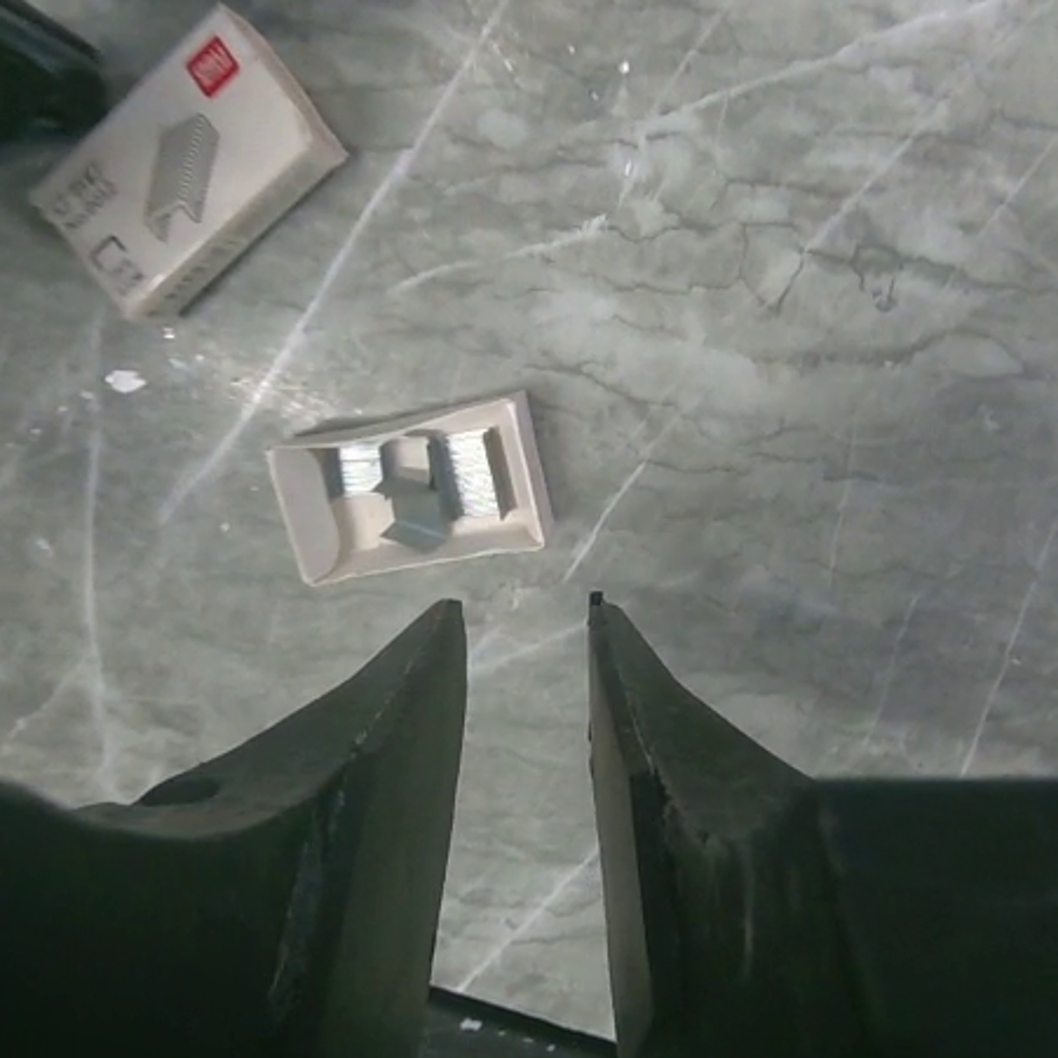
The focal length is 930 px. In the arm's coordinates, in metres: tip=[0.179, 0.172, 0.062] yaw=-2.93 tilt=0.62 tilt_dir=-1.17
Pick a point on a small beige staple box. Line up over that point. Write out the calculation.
Small beige staple box: at (219, 141)
Where the gripper would land: (568, 527)
Offset right in the picture ≈ -0.062 m
Offset up in the picture ≈ 0.078 m
Picture right, in the arm's axes = (cos(yaw), sin(yaw)) = (cos(-2.93), sin(-2.93)) = (-0.978, -0.210)
Picture up, in the arm's axes = (-sin(yaw), cos(yaw)) = (0.210, -0.978)
Move = offset right · picture right + offset up · picture up = -0.062 · (-0.978, -0.210) + 0.078 · (0.210, -0.978) = (0.077, -0.063) m
Goal = tip + move = (0.179, 0.172) + (0.077, -0.063) = (0.256, 0.109) m
Length of the move = √(0.077² + (-0.063)²) = 0.099 m
Lined up before moving (within 0.02 m)? 0.099 ≥ 0.02, so no
